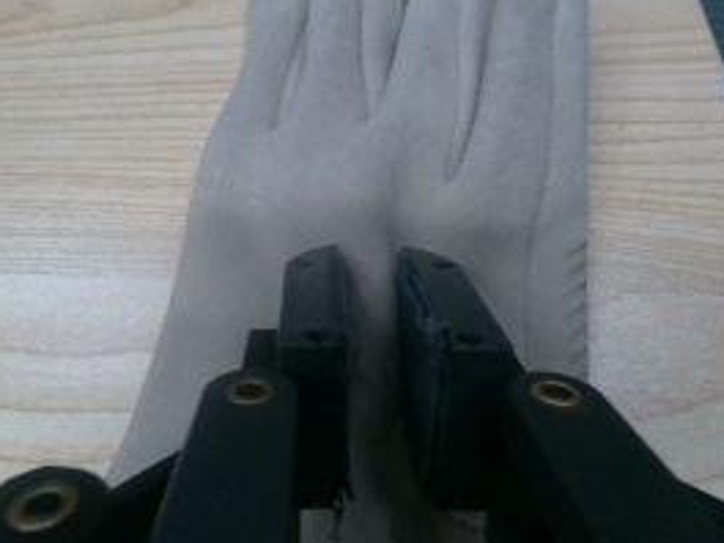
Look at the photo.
Guess how far the spot at x=514, y=451 is from the lens. Reply in plain English.
The spot at x=514, y=451 lies at roughly 69 mm from the camera.
Find the real distance, not the image one, between the spot at x=212, y=234 and the spot at x=248, y=179. Reply in plain English.
Straight-line distance, the spot at x=212, y=234 to the spot at x=248, y=179: 16 mm.
Find the distance between the spot at x=316, y=420 and the camera. Reply in plain English.
The estimated depth of the spot at x=316, y=420 from the camera is 76 mm.
Which one is more distant from the lens: the spot at x=640, y=42 or the spot at x=212, y=234? Reply in plain English.
In terms of distance to the camera, between the spot at x=640, y=42 and the spot at x=212, y=234 the larger belongs to the spot at x=640, y=42.
